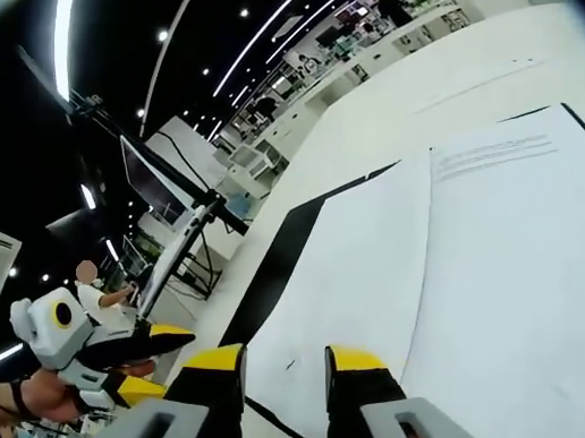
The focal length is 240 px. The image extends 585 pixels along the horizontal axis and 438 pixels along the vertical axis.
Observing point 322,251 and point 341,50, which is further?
point 341,50

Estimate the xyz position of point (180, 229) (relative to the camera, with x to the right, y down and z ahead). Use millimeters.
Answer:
(-254, 19, 506)

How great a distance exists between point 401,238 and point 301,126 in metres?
2.554

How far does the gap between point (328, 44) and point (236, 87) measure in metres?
2.430

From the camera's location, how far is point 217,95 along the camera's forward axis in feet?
16.673

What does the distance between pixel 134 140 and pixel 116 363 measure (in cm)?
43.2

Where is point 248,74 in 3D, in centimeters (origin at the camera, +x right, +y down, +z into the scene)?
(-100.5, -361.3, 507.9)

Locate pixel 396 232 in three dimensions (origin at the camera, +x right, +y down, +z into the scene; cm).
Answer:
(9.6, 1.1, 20.7)

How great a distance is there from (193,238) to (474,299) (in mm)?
474

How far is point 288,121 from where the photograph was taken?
8.448 feet

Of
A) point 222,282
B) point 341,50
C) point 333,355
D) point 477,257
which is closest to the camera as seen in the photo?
point 333,355

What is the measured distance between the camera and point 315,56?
4715mm

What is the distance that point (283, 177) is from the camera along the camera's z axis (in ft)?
2.304

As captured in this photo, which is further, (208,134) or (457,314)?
(208,134)

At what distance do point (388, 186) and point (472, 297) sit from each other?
0.176 meters

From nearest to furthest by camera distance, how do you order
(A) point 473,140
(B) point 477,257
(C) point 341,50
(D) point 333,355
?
(D) point 333,355
(B) point 477,257
(A) point 473,140
(C) point 341,50

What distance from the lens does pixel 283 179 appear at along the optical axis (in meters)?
0.687

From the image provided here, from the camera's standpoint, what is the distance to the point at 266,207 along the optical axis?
24.42 inches

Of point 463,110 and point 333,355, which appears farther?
point 463,110

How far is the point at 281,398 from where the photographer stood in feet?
0.531

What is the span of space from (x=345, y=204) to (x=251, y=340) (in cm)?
21.7

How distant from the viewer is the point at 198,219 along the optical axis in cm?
45.5

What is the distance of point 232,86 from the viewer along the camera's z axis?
512.4 cm
